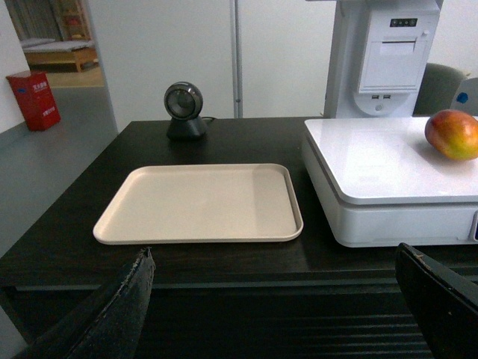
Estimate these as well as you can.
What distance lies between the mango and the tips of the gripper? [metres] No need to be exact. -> The fingertips are 0.42 meters from the mango.
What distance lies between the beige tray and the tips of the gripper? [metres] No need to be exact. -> The fingertips are 0.40 meters from the beige tray.
